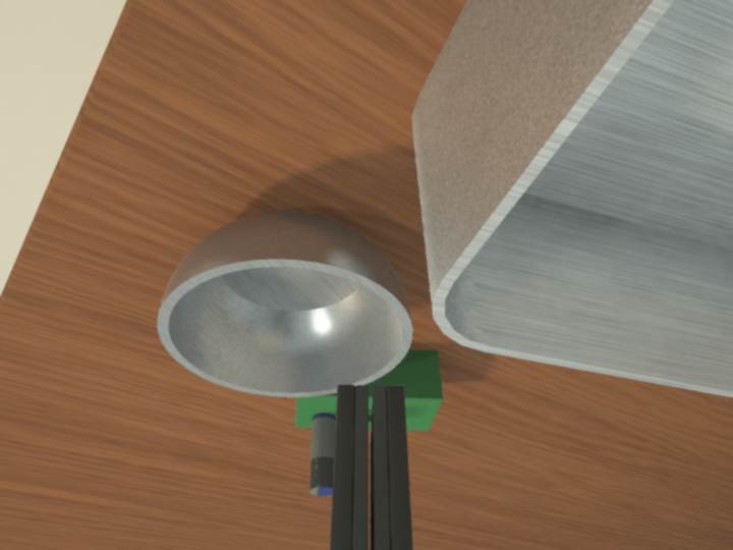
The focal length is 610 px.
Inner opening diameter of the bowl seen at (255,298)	0.09m
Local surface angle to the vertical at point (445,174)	0°
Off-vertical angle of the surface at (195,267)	2°
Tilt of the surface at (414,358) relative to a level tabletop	90°
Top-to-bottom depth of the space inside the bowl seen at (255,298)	0.03m
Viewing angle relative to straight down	52°
